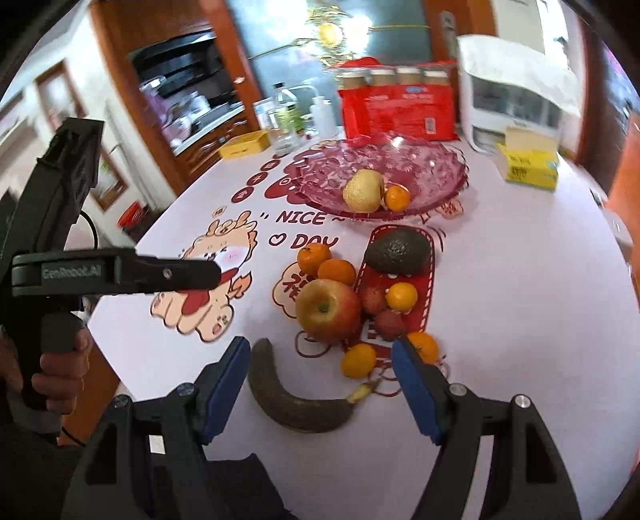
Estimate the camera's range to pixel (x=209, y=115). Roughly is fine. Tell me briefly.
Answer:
It's about 138 centimeters away.
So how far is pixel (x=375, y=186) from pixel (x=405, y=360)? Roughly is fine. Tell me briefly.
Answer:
29 centimeters
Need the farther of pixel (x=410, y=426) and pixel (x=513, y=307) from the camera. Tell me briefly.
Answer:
Pixel (x=513, y=307) is further away.
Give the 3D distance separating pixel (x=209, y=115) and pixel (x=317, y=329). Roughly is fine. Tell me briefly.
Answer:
Around 188 centimeters, point to point.
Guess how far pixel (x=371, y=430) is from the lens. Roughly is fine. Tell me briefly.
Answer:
Depth: 20 centimeters.
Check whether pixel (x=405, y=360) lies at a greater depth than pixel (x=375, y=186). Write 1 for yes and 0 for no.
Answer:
0
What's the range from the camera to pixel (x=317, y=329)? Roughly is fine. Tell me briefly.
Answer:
Somewhere near 23 centimeters.
